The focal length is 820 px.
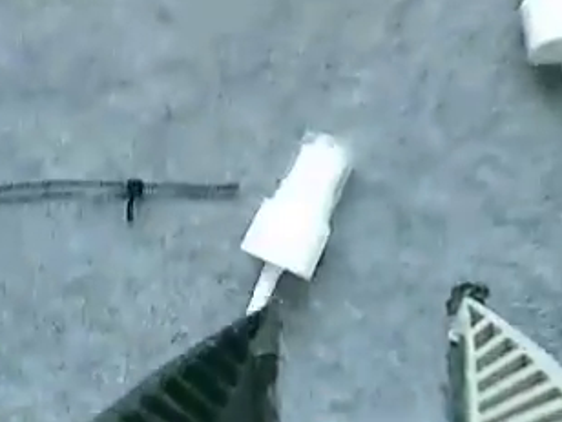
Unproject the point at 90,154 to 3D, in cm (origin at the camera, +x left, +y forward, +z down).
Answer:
(6.4, 27.8, -1.9)

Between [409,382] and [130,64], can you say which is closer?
[409,382]

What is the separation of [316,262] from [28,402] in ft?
0.352

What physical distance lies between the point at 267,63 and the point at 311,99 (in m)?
0.020

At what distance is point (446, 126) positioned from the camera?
251 millimetres

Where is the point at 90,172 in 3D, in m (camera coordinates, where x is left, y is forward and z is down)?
(0.064, 0.277, -0.013)

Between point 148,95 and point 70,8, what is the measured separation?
0.045 metres

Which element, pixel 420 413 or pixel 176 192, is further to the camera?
pixel 176 192

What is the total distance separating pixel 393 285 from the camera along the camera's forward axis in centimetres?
24.7

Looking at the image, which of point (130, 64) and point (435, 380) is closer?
point (435, 380)

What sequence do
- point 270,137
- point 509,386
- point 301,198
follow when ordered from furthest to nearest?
1. point 270,137
2. point 301,198
3. point 509,386

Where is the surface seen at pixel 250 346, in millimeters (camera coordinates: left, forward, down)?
(5, 129, 21)

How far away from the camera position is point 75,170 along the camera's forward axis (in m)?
0.278

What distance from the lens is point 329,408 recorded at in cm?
24.6

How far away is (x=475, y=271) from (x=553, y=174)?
3.7 centimetres

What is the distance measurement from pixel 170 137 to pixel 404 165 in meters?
0.077

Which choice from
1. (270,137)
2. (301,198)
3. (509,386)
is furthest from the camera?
(270,137)

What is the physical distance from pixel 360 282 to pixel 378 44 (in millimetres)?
76

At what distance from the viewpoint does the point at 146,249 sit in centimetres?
26.8

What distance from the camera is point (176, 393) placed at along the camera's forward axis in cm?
11.4

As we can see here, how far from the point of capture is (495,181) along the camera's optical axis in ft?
0.805

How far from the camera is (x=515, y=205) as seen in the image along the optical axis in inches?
9.56

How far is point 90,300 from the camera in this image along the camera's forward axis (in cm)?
27.0
